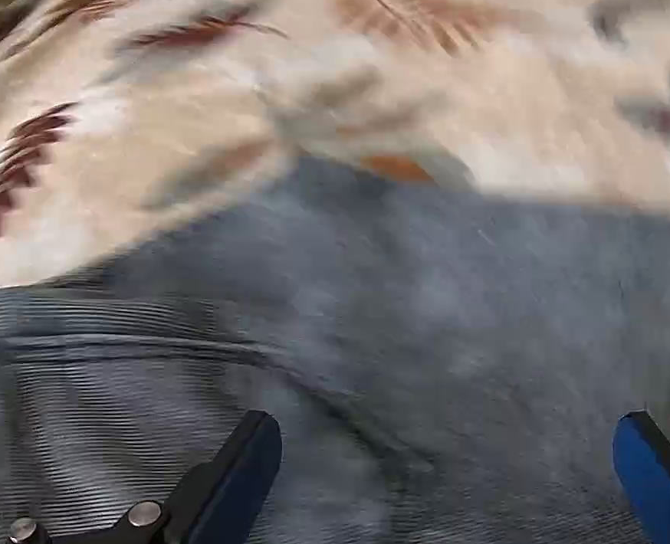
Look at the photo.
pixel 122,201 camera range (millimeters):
220
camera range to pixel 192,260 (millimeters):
170
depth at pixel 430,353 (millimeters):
137
